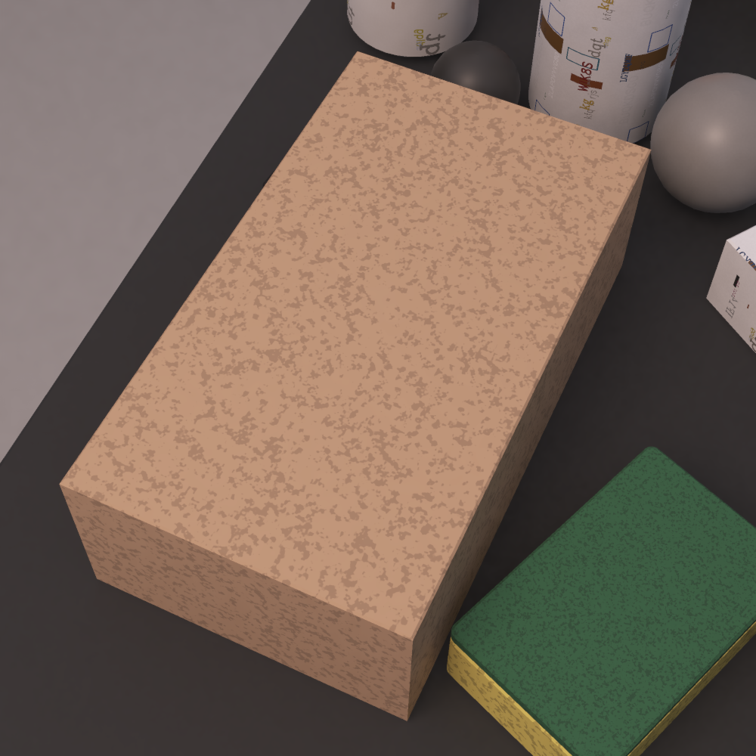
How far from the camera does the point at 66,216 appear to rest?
169.0 cm

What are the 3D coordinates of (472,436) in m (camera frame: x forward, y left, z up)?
(0.424, -0.030, -0.019)

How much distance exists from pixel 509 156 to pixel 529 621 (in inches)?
6.71

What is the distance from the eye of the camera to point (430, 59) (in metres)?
0.617

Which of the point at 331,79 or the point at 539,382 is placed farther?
the point at 331,79

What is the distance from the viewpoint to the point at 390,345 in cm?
44.3

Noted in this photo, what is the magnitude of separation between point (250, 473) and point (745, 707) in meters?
0.184

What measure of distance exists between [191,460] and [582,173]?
17.9cm

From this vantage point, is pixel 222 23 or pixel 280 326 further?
pixel 222 23

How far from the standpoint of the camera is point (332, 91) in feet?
1.666

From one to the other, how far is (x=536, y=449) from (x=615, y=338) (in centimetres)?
6.2

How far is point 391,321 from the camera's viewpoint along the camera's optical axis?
449 millimetres

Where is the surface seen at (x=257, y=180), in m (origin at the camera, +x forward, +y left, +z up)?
(0.576, 0.052, 0.085)

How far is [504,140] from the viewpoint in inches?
19.46

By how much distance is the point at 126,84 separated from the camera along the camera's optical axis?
5.969ft

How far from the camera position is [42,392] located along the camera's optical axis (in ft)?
5.065

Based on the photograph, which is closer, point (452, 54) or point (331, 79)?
point (452, 54)
